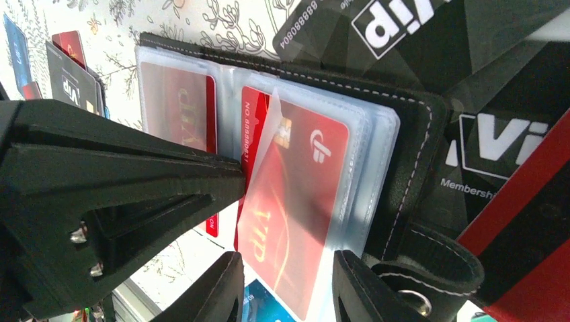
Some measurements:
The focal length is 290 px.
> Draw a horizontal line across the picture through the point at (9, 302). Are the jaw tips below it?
no
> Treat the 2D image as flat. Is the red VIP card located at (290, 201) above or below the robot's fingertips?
above
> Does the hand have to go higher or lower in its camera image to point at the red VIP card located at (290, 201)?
up
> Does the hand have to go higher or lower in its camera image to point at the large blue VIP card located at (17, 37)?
up
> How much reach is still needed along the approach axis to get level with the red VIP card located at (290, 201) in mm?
20 mm
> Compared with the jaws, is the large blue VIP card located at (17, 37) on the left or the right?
left
